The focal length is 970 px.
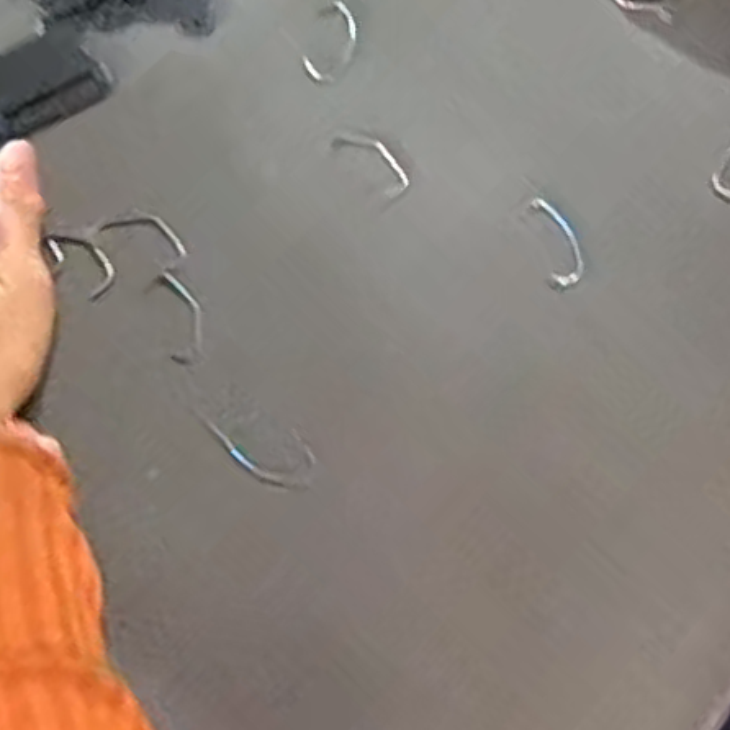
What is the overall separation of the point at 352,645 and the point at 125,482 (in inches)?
3.92

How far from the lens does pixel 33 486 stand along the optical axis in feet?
1.115

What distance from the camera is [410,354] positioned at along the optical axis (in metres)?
0.366

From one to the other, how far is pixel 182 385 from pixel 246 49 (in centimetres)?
14.4

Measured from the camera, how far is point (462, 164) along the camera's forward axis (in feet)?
1.254

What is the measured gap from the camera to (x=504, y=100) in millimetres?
389

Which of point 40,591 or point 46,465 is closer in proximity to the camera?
point 40,591

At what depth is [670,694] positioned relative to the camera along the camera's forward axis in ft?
1.071

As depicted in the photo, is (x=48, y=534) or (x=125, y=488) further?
(x=125, y=488)

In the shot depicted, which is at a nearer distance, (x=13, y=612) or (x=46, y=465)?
(x=13, y=612)

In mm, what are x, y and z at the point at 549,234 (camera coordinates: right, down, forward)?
(72, -51, 369)

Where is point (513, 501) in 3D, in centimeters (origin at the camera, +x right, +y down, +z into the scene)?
(5.4, 4.8, 35.0)

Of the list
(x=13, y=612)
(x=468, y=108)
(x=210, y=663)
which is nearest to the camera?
(x=13, y=612)

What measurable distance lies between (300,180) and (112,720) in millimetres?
197

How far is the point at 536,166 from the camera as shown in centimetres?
37.8

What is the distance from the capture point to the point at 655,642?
0.332 m

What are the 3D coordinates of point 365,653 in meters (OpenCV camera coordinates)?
(0.003, 0.095, 0.347)

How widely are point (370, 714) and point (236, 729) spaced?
0.139ft

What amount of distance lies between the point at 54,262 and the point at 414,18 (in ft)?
0.572

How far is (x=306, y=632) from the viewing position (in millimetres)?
351

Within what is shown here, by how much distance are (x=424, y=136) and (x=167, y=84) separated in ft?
0.361

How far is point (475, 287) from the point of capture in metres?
0.367

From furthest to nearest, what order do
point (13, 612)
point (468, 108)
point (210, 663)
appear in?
point (468, 108) > point (210, 663) > point (13, 612)
